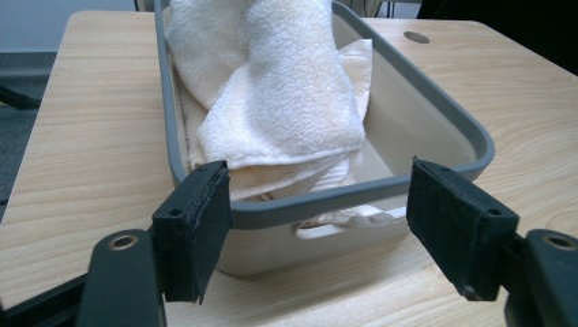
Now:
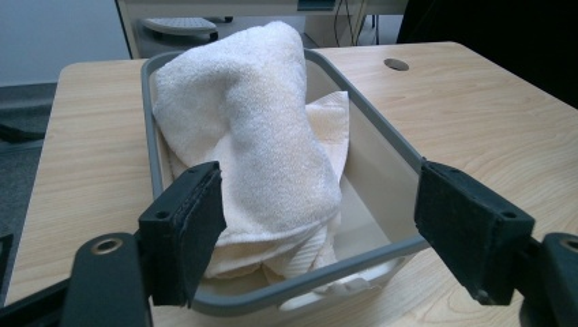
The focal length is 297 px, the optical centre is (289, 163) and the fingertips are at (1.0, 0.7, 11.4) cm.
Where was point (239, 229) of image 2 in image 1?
[254, 151]
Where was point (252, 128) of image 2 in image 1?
[275, 46]
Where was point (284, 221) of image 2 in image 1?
[305, 143]
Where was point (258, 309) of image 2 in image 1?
[276, 225]
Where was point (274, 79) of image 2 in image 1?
out of view
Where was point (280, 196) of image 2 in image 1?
[302, 116]
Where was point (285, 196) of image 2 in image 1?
[308, 117]
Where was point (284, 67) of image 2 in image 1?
out of view
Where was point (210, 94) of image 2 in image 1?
[229, 14]
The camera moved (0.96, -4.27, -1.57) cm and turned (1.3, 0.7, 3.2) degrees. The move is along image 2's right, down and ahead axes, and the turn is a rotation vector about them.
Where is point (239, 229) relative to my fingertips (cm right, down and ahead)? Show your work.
Same point in image 1: (254, 151)
Lens distortion: small
Without the rotation = (254, 151) rotated by (-1.3, -0.7, -3.2) degrees = (250, 160)
Disparity in y = 160 − 229 = -69 px
Pixels from centre = 160 − 163 = -3 px
Depth = (focal length × move down − pixels from centre × move ahead) ÷ disparity = (297 × (-4.27) − (-3) × (-1.57)) ÷ (-69) = (-1268.19 − 4.71) ÷ (-69) = -1272.9 ÷ (-69) = 18.4 cm
Right of the camera = (x − centre x) × depth ÷ focal length = (239 − 289) × 18.4 ÷ 297 = -3.1 cm
Down from the camera = (y − centre y) × depth ÷ focal length = (229 − 163) × 18.4 ÷ 297 = 4.1 cm
From the fingertips = (right, down, depth) − fingertips = (-3.1, 4.1, 18.4) − (1.0, 0.7, 11.4) = (-4.1, 3.4, 7.0) cm
Between the fingers? no
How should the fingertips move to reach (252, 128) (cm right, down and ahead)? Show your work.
Same point in image 1: (275, 46)
Lens distortion: small
Without the rotation = (275, 46) rotated by (-1.3, -0.7, -3.2) degrees = (265, 55)
Disparity in y = 55 − 128 = -73 px
Pixels from centre = 55 − 163 = -108 px
Depth = (focal length × move down − pixels from centre × move ahead) ÷ disparity = (297 × (-4.27) − (-108) × (-1.57)) ÷ (-73) = (-1268.19 − 169.56) ÷ (-73) = -1437.75 ÷ (-73) = 19.7 cm
Right of the camera = (x − centre x) × depth ÷ focal length = (252 − 289) × 19.7 ÷ 297 = -2.5 cm
Down from the camera = (y − centre y) × depth ÷ focal length = (128 − 163) × 19.7 ÷ 297 = -2.3 cm
From the fingertips = (right, down, depth) − fingertips = (-2.5, -2.3, 19.7) − (1.0, 0.7, 11.4) = (-3.5, -3.0, 8.3) cm
Between the fingers? no
